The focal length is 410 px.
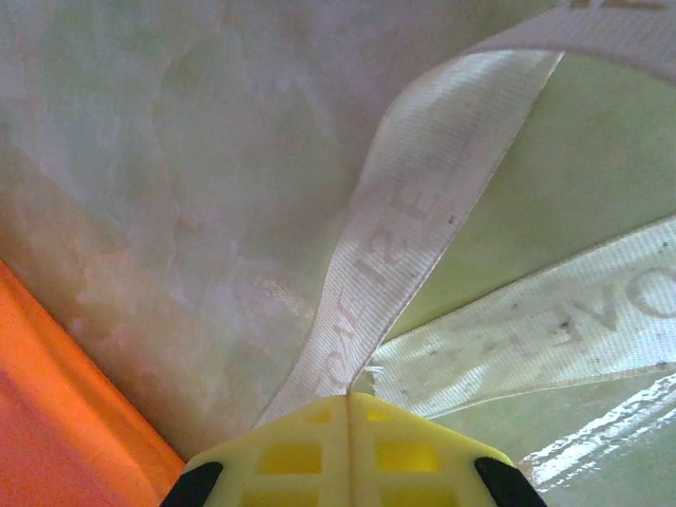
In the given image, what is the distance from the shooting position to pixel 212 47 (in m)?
0.09

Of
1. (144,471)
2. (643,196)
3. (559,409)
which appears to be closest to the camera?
(643,196)

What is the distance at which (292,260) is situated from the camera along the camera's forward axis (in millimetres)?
107

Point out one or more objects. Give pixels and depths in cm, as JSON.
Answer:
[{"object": "loose ribbon length", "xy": [549, 326], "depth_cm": 8.6}]

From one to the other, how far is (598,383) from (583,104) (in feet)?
0.19

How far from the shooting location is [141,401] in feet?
0.55

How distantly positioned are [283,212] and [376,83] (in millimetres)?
38

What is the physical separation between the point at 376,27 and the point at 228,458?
8.0 cm

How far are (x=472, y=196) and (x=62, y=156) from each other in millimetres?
123

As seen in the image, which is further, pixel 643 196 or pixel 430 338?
pixel 430 338

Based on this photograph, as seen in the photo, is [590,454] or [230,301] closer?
[590,454]

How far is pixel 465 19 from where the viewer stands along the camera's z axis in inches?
2.77

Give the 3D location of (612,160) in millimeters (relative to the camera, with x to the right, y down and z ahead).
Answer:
(47, -16, 70)

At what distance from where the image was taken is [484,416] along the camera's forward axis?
4.03 inches

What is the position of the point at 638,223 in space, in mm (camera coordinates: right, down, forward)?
(53, -5, 72)

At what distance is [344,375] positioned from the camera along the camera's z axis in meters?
0.11

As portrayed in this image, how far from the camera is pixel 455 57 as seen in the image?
0.241 feet

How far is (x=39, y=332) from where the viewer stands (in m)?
0.15
